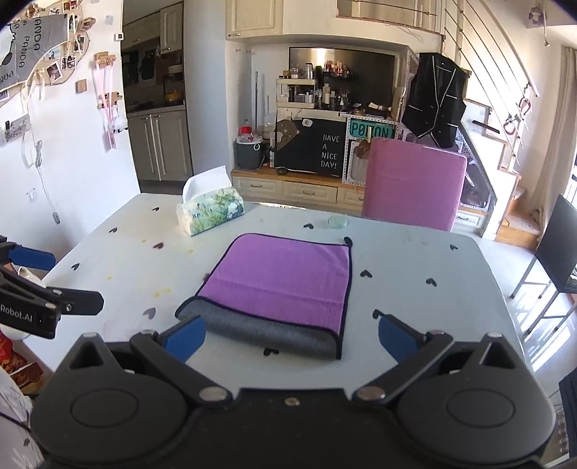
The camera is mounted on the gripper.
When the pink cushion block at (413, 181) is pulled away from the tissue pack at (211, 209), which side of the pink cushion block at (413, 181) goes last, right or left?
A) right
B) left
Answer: B
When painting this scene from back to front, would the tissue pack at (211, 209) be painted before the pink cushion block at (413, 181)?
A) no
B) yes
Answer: A
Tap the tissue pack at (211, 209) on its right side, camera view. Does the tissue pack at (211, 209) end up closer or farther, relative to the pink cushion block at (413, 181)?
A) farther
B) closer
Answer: A
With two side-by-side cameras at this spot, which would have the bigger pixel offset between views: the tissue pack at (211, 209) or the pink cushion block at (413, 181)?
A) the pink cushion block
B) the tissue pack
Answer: B
